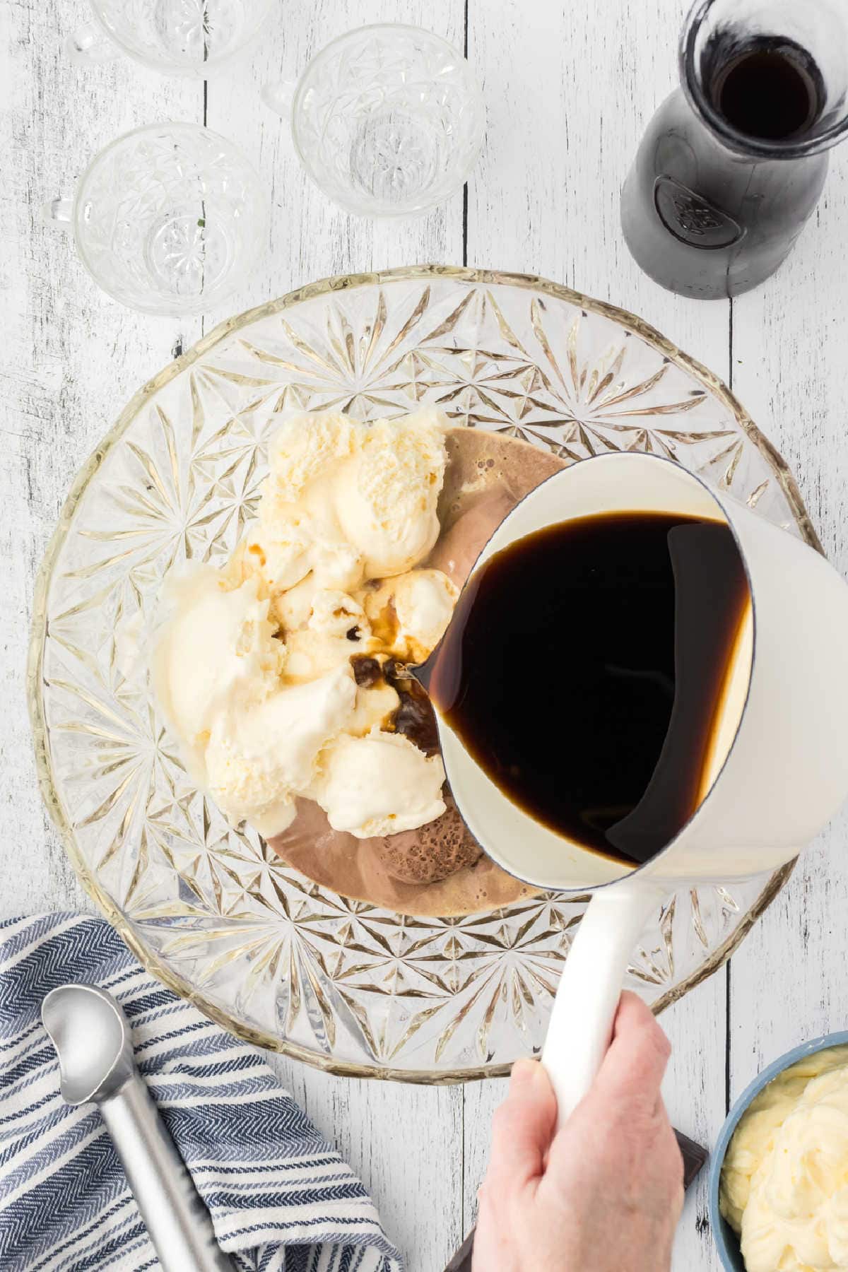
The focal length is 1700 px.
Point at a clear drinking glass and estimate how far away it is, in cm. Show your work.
Position in the image: (165, 218)
Endpoints: (49, 220), (267, 215)
Size in pixels = √((267 - 49)² + (220 - 215)²) = 218 px
Physical size ≈ 10.0 cm
Distance = focal length · physical size / size in pixels = 1700 · 10.0 / 218 = 78.0 cm
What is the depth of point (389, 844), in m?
0.680
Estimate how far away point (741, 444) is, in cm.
69.0
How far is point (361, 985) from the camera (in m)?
0.704
